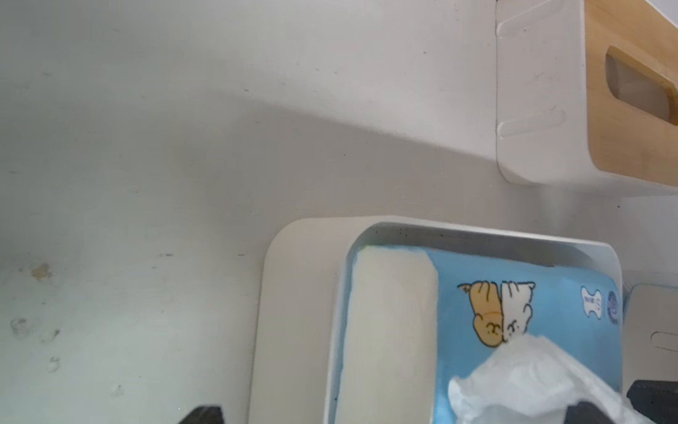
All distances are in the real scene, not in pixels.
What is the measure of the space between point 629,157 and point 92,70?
0.263 metres

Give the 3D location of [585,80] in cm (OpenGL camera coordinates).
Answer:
(13.0, 6.5, -19.9)

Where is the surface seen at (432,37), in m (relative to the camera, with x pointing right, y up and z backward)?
(0.053, 0.091, -0.221)

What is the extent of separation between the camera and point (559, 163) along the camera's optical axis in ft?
0.692

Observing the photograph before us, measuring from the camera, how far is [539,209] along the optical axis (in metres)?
0.267

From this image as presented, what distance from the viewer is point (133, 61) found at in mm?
151

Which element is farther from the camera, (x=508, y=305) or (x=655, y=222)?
(x=655, y=222)

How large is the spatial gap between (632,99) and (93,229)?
0.286 m

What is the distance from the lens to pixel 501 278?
0.132 meters

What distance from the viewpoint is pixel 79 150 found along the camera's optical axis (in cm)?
14.4

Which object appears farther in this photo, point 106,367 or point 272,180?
point 272,180

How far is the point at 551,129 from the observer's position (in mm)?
212

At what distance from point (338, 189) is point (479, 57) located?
127 millimetres

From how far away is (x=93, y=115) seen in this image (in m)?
0.145

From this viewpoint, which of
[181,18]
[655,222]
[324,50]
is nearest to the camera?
[181,18]

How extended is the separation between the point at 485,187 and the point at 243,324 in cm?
15.3

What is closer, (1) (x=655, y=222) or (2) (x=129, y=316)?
(2) (x=129, y=316)

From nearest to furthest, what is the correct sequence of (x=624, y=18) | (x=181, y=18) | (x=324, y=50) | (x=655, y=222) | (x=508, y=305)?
1. (x=508, y=305)
2. (x=181, y=18)
3. (x=324, y=50)
4. (x=624, y=18)
5. (x=655, y=222)

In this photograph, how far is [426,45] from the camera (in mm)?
219

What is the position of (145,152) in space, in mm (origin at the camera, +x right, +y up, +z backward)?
(-65, 20, -152)

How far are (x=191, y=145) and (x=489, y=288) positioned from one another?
115mm

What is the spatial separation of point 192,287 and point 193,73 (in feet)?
0.239

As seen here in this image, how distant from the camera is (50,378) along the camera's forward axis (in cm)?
14.0
